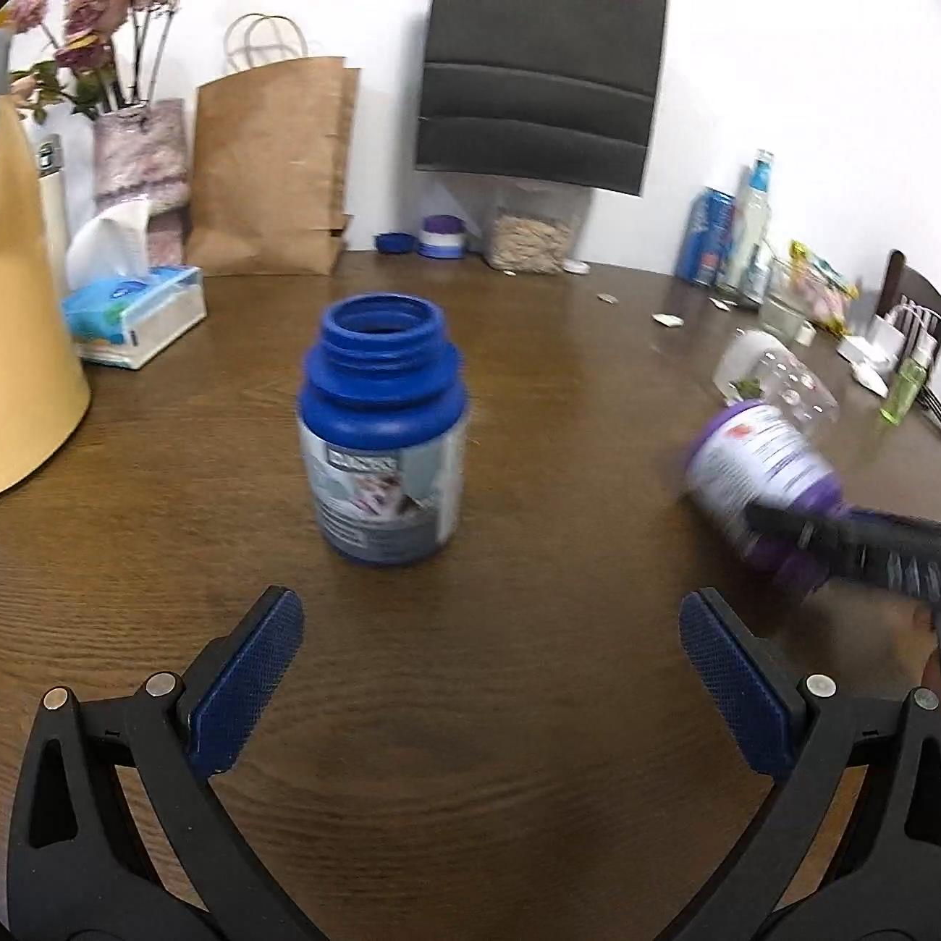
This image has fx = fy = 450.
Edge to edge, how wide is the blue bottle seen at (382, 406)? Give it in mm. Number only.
57

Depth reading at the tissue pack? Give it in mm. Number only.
235

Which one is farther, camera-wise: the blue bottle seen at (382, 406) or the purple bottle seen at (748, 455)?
purple bottle

